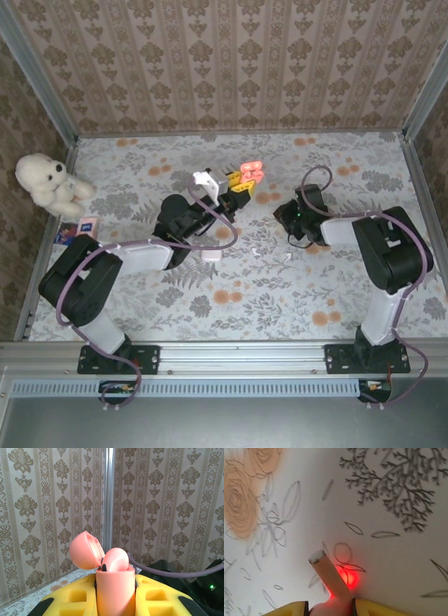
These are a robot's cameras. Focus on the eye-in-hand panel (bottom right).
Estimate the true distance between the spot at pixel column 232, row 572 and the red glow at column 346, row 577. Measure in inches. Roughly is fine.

~4 inches

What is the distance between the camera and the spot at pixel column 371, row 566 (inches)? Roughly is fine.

~3 inches

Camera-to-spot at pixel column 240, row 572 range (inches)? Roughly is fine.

~6 inches

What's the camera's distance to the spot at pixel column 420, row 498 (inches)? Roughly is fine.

~3 inches

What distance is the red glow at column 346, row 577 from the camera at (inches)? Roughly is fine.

~4 inches

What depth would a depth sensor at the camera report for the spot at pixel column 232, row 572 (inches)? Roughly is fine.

~6 inches

